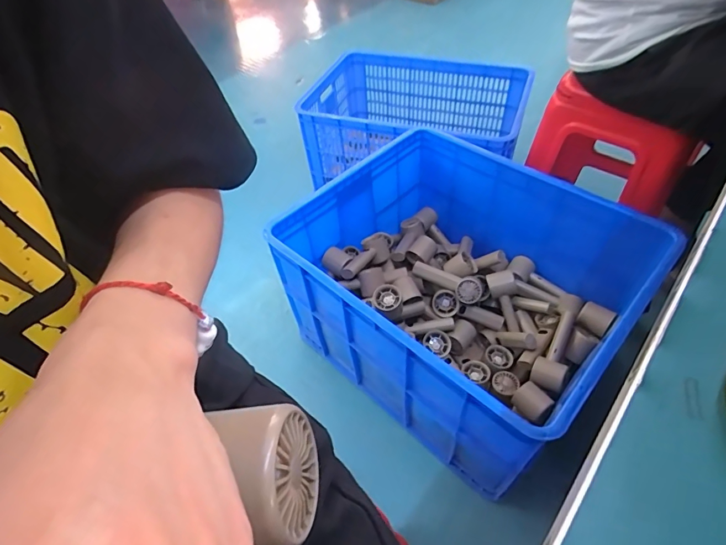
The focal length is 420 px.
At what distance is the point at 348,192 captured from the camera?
34.99 inches

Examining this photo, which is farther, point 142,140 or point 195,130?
point 195,130

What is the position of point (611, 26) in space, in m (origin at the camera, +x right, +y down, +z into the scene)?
(0.408, -0.403, 0.687)

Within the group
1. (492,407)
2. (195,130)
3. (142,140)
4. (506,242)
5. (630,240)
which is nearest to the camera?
(142,140)

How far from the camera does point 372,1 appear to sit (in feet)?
8.163

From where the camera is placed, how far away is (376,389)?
877 millimetres

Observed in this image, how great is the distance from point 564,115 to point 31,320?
985 mm

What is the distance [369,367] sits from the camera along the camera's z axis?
0.816m

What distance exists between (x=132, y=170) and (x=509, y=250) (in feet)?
3.011

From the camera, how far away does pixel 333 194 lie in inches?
33.96

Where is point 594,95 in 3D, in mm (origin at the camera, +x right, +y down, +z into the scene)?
(434, -331, 787)

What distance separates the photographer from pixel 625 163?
1.081m

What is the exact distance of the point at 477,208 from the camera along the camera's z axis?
0.996m

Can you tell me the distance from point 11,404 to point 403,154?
886 mm

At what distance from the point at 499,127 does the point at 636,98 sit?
58.6 cm

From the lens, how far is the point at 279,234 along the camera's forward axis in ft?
2.605

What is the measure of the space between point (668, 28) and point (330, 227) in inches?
26.27

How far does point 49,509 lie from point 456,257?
2.940ft

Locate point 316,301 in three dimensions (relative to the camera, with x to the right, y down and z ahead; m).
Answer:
(-0.090, 0.056, 0.805)

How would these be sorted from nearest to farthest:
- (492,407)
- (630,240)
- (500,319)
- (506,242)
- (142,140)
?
(142,140)
(492,407)
(630,240)
(500,319)
(506,242)

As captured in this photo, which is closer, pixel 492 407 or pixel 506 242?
pixel 492 407

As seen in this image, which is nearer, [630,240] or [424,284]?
[630,240]

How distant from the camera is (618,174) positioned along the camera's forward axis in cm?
114.7
